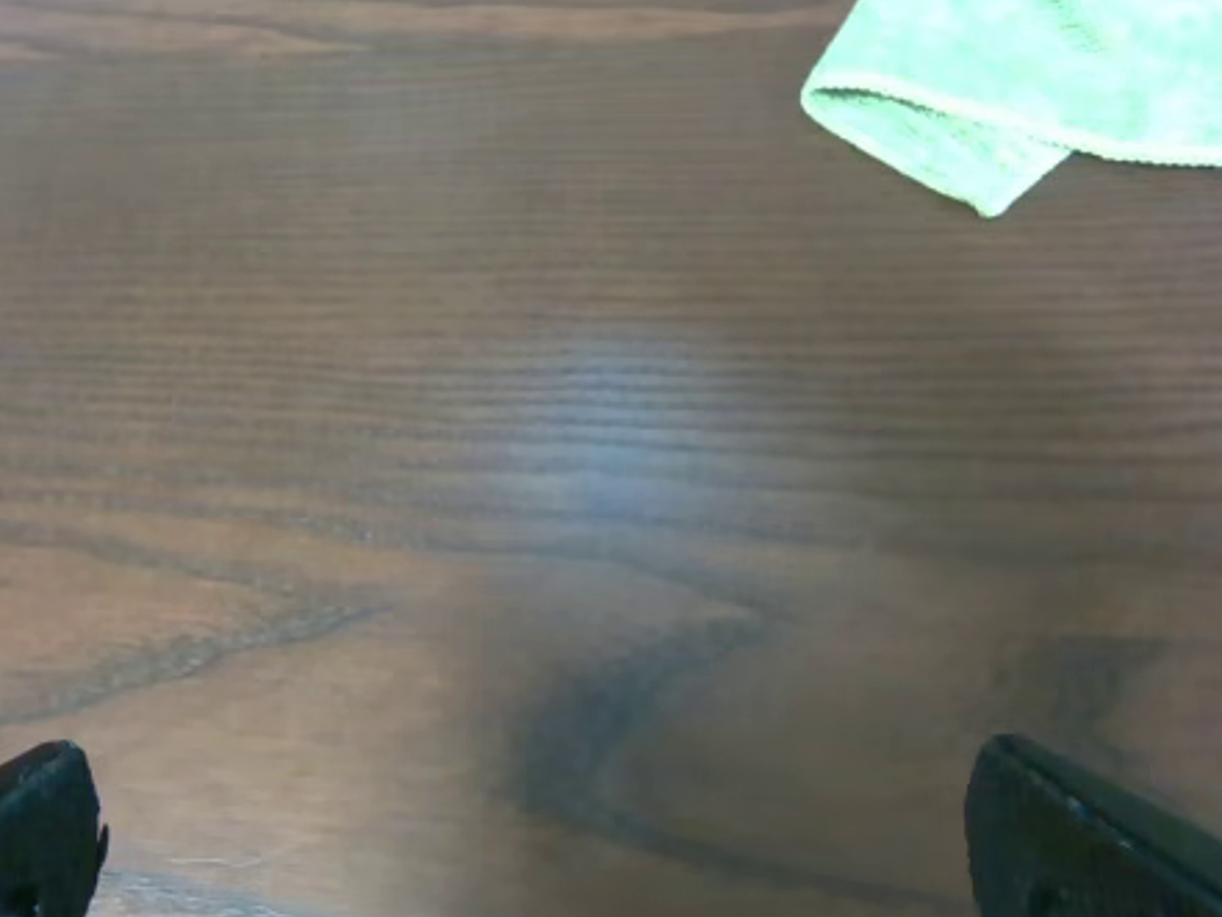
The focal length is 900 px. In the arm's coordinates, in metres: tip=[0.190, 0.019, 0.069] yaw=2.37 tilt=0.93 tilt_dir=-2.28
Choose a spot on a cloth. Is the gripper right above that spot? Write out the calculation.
Cloth: at (979, 81)
Going straight down, the gripper lands at: (556, 880)
Error right in the picture ≈ 0.117 m
Error up in the picture ≈ 0.197 m
Picture right, in the arm's axes = (cos(yaw), sin(yaw)) = (cos(2.37), sin(2.37)) = (-0.717, 0.697)
Picture up, in the arm's axes = (-sin(yaw), cos(yaw)) = (-0.697, -0.717)
Move = error right × picture right + error up × picture up = 0.117 × (-0.717, 0.697) + 0.197 × (-0.697, -0.717) = (-0.221, -0.060) m
New position = tip + move = (0.190, 0.019) + (-0.221, -0.060) = (-0.031, -0.041) m
Distance to move = √((-0.221)² + (-0.060)²) = 0.229 m
Lined up (within 0.02 m)? 0.229 ≥ 0.02, so no
